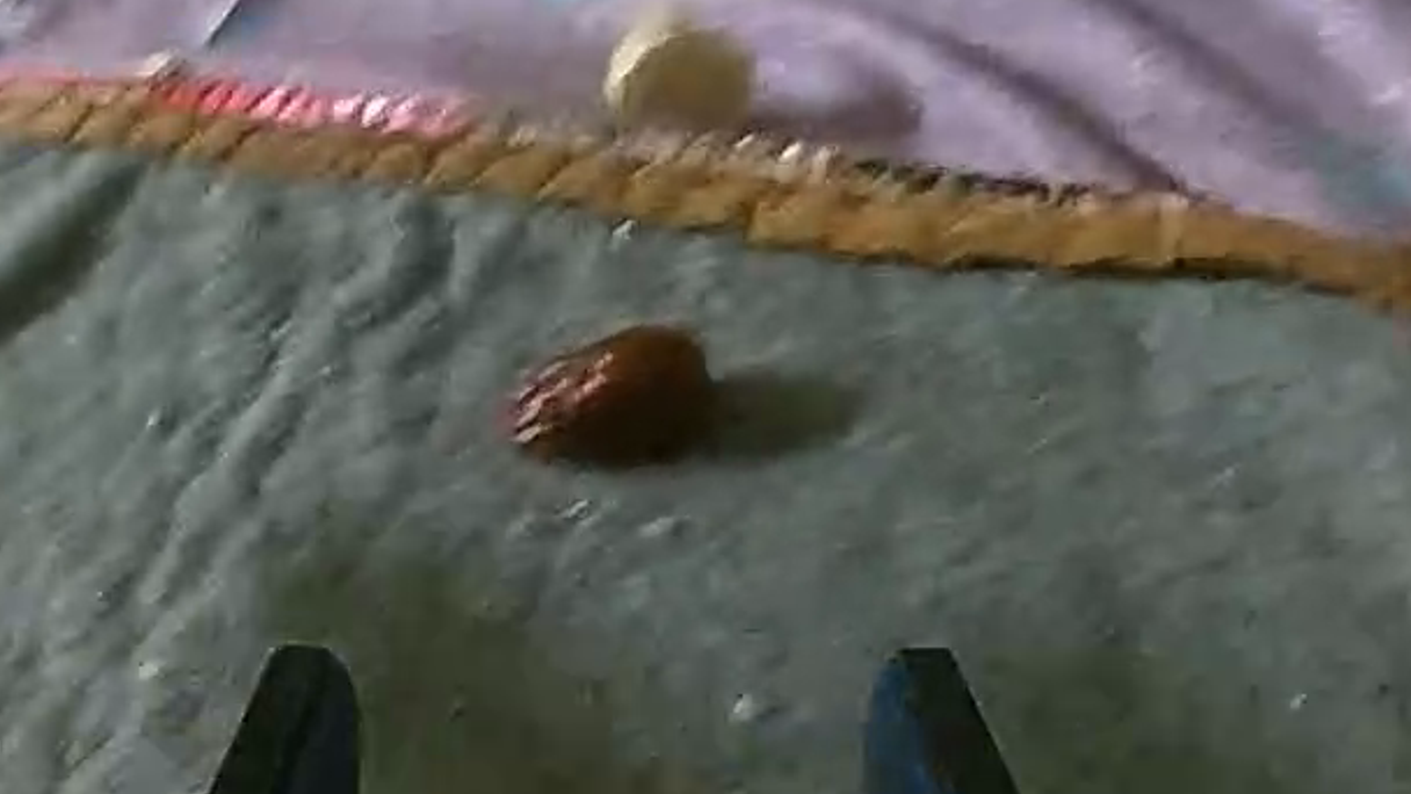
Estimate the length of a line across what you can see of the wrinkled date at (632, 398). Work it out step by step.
Physical size ≈ 3.1 cm
Edges: (514, 441), (709, 371)
Apparent size = sqrt((709 - 514)^2 + (441 - 371)^2) = 207 px
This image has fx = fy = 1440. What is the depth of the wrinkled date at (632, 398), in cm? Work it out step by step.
Distance from the camera = focal length * physical size / apparent size = 1440 * 3.1 / 207 = 21.6 cm
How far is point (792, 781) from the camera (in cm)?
17.2
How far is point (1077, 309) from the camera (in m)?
0.21
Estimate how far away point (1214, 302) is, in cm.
20.1
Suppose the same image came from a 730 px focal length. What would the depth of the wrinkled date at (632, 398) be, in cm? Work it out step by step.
Distance from the camera = focal length * physical size / apparent size = 730 * 3.1 / 207 = 10.9 cm
